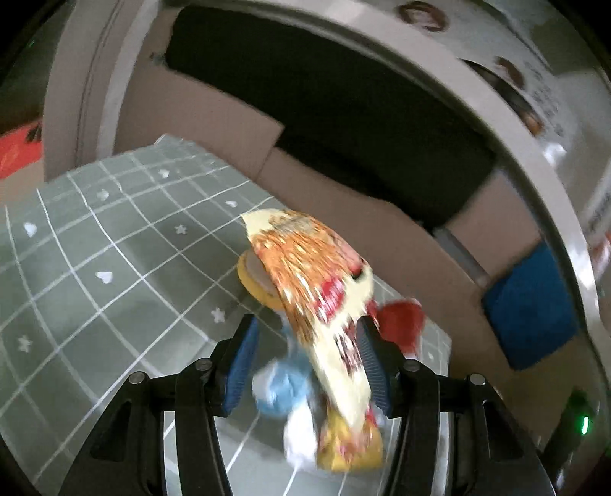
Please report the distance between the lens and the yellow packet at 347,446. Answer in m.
~0.131 m
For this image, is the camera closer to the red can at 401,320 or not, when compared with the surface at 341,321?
no
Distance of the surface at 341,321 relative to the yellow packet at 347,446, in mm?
~100 mm
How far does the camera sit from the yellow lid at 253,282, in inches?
~7.1 in
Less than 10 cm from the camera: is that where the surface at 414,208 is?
no
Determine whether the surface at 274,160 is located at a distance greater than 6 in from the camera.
yes
